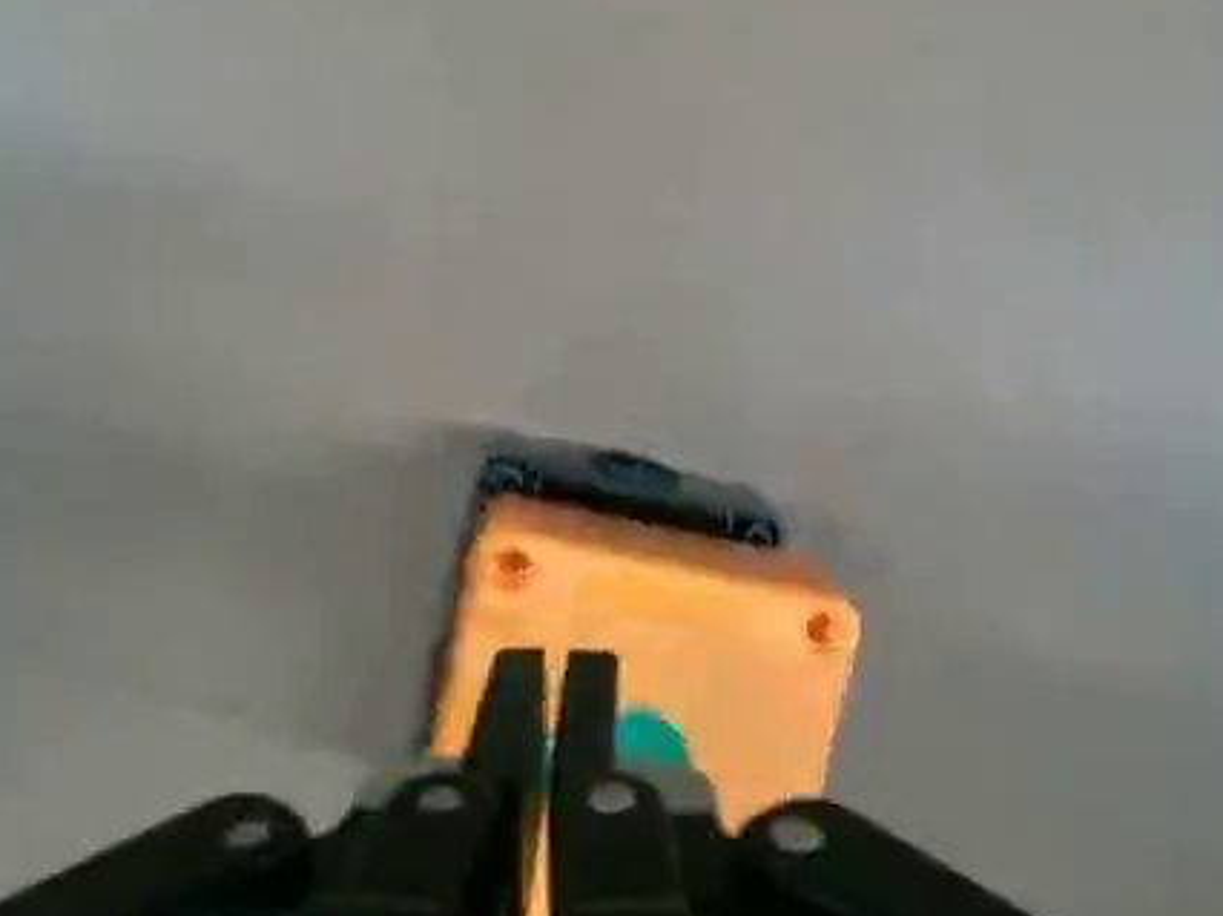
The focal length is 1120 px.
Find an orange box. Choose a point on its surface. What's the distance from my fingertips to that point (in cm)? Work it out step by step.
Where the fingertips would meet: at (560, 710), depth ≈ 15.6 cm
Orange box: at (733, 636), depth ≈ 19.1 cm
Forward = object depth − fingertip depth = 19.1 − 15.6 = 3.5 cm
Right of the fingertips ≈ 2.8 cm
Down from the fingertips ≈ -0.1 cm
Distance = √(forward² + right² + down²) = √(3.5² + 2.8² + (-0.1)²) = 4.5 cm
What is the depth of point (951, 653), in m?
0.290
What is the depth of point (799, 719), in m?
0.194
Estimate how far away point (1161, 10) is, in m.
0.282
